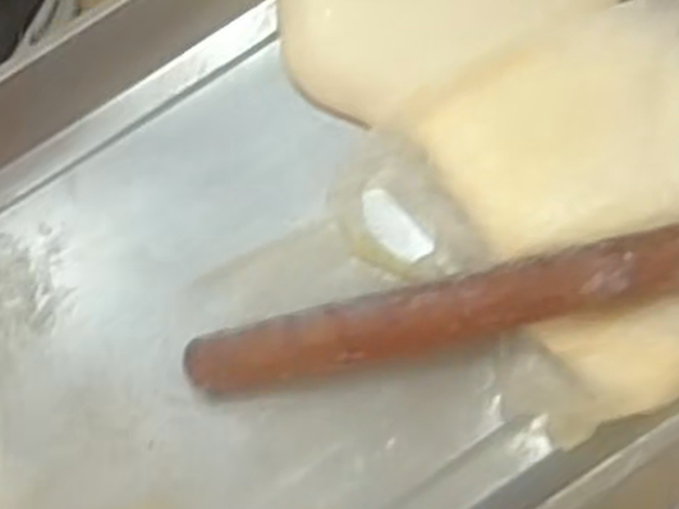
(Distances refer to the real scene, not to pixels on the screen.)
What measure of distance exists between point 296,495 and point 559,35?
29.1cm

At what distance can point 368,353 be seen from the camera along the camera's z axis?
509 mm

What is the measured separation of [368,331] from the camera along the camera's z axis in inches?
19.98

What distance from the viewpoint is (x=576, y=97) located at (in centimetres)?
54.2

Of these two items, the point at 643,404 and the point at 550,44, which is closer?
the point at 643,404

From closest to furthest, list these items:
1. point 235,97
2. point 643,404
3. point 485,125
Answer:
point 643,404, point 485,125, point 235,97

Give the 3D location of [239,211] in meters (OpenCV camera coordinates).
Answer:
(-0.061, -0.025, 0.589)

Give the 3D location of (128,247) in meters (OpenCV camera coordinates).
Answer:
(-0.130, -0.004, 0.589)

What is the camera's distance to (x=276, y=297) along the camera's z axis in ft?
1.843

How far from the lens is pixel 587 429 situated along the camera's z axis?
0.507 metres

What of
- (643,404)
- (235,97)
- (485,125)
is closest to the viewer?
(643,404)

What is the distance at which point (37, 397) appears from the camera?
0.547 m

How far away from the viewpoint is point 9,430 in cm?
53.7

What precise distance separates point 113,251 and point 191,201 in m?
0.057

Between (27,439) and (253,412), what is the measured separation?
13.1 cm

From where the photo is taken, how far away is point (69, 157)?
0.606 meters

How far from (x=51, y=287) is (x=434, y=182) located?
23.6 centimetres

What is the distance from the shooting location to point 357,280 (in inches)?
22.00

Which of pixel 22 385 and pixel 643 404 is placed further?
pixel 22 385

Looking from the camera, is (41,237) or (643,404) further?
(41,237)

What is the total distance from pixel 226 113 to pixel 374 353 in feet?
0.633

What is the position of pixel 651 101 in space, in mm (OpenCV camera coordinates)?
(165, -80, 543)

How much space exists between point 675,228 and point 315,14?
24.7cm
